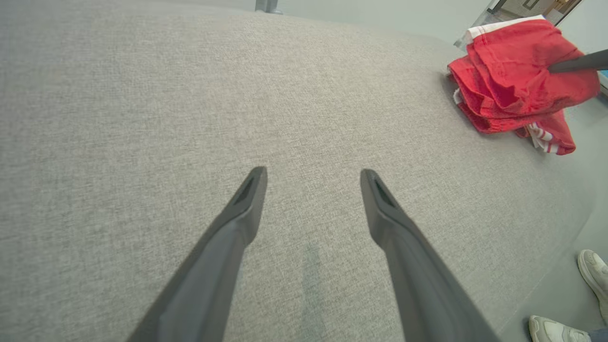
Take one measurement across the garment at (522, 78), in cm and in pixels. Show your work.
Physical size ≈ 15.1 cm
Edge pixels: (501, 131), (547, 20)
Size in pixels = √((547 − 501)² + (131 − 20)²) = 120 px
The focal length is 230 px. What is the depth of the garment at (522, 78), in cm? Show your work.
Depth = focal length × physical size ÷ size in pixels = 230 × 15.1 ÷ 120 = 28.9 cm
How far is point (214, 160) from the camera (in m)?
0.16
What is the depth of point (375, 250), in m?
0.17
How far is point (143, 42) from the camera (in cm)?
20.6
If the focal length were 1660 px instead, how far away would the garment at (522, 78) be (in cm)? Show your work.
Depth = focal length × physical size ÷ size in pixels = 1660 × 15.1 ÷ 120 = 208.9 cm
